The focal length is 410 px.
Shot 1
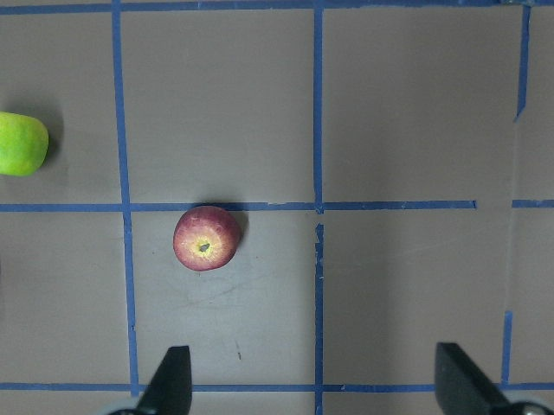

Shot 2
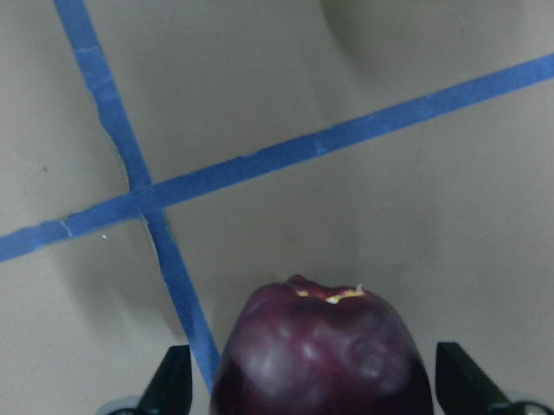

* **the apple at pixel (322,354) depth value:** 12.6 cm
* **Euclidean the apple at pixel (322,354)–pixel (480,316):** 10.5 cm
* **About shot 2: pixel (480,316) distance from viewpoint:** 19.2 cm
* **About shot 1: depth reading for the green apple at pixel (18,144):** 44.0 cm
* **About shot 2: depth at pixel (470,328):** 19.3 cm
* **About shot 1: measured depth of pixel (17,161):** 44.4 cm
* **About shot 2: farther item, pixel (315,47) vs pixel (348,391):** pixel (315,47)
